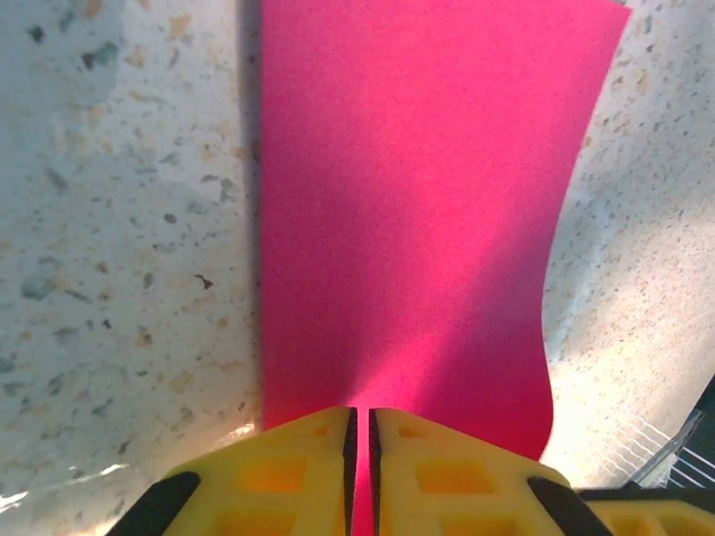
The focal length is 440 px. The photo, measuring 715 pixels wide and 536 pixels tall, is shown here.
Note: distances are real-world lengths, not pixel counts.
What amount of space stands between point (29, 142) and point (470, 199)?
3.12 inches

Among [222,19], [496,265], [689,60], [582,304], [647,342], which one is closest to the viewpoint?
[222,19]

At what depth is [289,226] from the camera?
0.243ft

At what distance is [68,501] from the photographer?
71mm

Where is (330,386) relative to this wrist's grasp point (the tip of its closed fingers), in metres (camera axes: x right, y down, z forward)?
(-0.007, -0.008, 0.003)

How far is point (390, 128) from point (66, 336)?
0.198 feet

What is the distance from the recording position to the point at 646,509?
0.361 ft

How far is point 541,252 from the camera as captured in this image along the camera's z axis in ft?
0.41

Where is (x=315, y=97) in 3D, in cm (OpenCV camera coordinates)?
(-0.6, -2.6, 6.7)

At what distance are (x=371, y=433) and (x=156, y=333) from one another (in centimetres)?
4.6

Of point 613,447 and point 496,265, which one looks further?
point 613,447

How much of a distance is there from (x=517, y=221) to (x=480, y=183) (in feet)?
0.07

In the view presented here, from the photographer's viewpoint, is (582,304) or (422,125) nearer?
(422,125)

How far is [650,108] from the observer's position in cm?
13.5

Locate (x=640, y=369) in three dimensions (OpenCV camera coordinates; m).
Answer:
(0.179, 0.064, 0.272)

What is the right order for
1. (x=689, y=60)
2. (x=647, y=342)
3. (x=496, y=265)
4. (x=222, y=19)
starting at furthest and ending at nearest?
(x=647, y=342)
(x=689, y=60)
(x=496, y=265)
(x=222, y=19)

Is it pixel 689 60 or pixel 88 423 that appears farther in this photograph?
pixel 689 60

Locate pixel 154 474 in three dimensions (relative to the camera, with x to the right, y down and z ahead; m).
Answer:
(-0.037, 0.038, 0.080)

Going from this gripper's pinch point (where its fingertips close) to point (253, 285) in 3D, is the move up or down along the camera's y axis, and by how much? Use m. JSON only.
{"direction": "up", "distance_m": 0.031}

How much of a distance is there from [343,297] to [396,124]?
35 mm

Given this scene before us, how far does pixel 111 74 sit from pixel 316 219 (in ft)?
0.12

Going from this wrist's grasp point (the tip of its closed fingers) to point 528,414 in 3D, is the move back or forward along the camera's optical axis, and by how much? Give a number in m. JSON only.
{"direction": "forward", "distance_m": 0.065}

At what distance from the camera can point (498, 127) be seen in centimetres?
9.3

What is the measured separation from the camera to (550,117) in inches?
3.97

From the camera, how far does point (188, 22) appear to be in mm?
53

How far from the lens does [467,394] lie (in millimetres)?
134

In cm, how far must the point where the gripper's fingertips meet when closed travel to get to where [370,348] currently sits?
1.7
